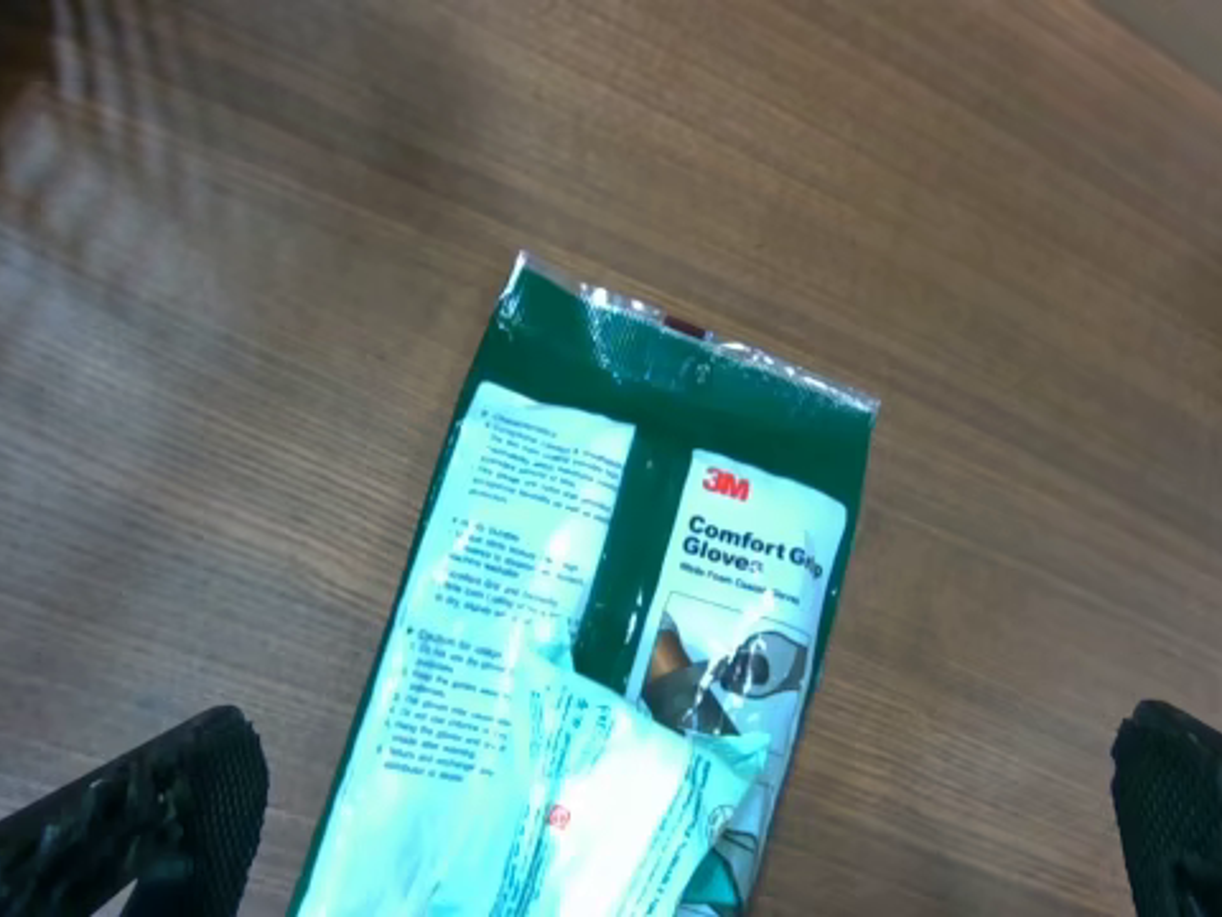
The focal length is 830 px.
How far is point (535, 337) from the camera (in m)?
0.270
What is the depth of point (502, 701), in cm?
23.4
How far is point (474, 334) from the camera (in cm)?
26.9
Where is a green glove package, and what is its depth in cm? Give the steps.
Position in the image: (599, 663)
Edges: (403, 583), (802, 715)
Size in the image = √((802 - 403)² + (715 - 583)²) = 420 px
Physical size ≈ 12.9 cm
Distance = focal length · physical size / size in the image = 830 · 12.9 / 420 = 25.5 cm
